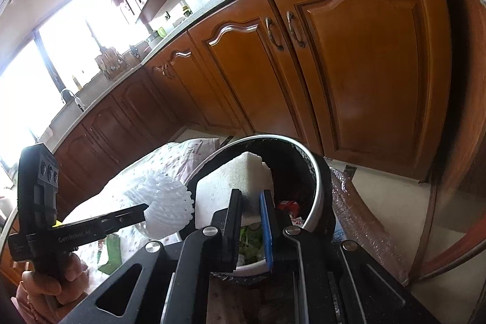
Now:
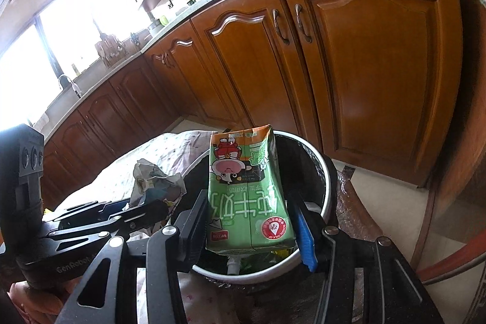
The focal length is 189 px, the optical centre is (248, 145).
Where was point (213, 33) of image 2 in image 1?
[210, 44]
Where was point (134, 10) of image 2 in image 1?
[132, 23]
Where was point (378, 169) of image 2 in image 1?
[379, 167]
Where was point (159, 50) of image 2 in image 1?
[159, 62]
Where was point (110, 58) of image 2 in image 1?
[111, 71]
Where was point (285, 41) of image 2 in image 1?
[279, 48]
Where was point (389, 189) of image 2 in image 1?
[390, 186]
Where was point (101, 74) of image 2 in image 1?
[103, 87]
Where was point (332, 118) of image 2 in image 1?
[330, 119]
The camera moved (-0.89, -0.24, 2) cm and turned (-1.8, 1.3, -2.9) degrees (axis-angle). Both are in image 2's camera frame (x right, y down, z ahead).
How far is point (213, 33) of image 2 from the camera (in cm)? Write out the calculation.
In image 1: (210, 44)
Lens distortion: too large to triangulate
Estimated depth ~ 63.5 cm
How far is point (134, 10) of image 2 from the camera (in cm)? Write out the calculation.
In image 1: (132, 23)
Lens distortion: too large to triangulate
Estimated depth ~ 133.4 cm
